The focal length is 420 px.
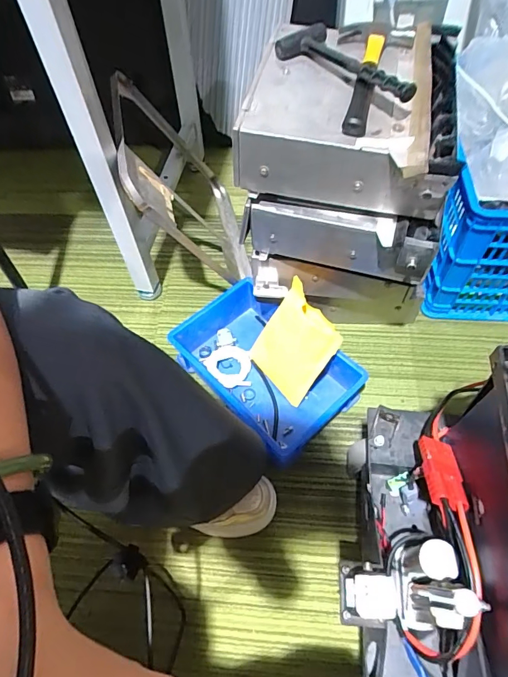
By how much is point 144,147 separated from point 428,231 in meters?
1.017

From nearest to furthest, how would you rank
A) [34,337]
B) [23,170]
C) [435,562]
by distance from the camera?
1. [34,337]
2. [435,562]
3. [23,170]

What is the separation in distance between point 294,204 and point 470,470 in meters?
0.395

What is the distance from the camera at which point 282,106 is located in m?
0.538

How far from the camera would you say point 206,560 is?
629mm

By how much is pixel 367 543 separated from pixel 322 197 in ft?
1.445

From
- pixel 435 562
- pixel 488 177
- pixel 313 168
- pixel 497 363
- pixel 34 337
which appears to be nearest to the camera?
pixel 34 337

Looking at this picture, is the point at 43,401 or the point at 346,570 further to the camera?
the point at 346,570

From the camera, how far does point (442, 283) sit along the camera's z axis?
0.771m

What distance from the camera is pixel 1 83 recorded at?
3.939 ft

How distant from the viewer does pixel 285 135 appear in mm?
501

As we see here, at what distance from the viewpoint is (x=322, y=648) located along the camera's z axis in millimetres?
568

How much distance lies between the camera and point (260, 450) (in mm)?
561

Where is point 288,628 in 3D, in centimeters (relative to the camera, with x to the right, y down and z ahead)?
(4.7, 40.1, 58.2)

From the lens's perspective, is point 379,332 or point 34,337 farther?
point 379,332

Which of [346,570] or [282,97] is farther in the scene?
[282,97]

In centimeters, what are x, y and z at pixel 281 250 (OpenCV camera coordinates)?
(4.2, -13.6, 65.3)

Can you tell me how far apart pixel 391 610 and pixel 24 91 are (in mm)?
1469

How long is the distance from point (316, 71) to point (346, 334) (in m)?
0.458

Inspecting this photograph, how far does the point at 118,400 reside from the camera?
301 millimetres

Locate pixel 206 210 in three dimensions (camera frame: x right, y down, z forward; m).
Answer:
(-0.118, -0.322, 1.056)

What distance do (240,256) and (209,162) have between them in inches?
17.52

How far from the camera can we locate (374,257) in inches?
23.70
